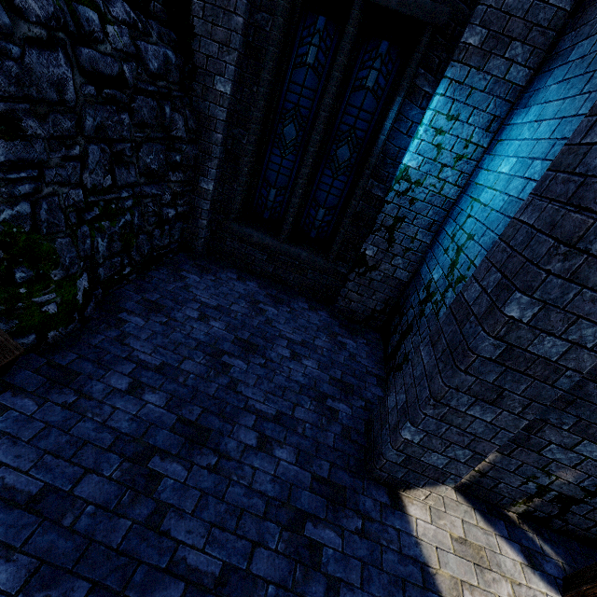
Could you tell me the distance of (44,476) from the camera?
2.35m

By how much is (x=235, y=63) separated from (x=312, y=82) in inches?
47.5

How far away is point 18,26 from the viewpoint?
91.7 inches

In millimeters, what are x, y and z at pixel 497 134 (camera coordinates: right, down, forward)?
(2823, -2320, 4230)

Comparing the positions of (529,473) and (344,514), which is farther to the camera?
(529,473)

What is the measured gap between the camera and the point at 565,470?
9.87 feet

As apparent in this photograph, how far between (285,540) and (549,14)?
6218mm

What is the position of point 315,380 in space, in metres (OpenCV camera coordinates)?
(0.24, 1.15, 4.20)

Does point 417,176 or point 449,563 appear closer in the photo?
point 449,563

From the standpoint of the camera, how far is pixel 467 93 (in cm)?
395

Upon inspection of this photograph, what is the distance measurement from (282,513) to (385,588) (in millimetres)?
1009

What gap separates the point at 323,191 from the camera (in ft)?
18.0

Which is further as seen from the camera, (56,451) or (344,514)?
(344,514)

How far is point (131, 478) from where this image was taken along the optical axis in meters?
2.52

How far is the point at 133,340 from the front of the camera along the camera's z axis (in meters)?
3.72

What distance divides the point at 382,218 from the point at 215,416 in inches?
150

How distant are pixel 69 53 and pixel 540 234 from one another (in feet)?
14.0

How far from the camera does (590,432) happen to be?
275 cm

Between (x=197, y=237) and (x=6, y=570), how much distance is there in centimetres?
482

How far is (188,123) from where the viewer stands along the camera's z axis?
15.3 ft

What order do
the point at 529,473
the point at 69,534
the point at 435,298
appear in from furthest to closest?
1. the point at 435,298
2. the point at 529,473
3. the point at 69,534

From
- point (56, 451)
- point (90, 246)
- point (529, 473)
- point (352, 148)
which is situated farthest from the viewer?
point (352, 148)

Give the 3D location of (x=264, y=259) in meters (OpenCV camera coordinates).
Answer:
(-0.68, -0.77, 5.97)
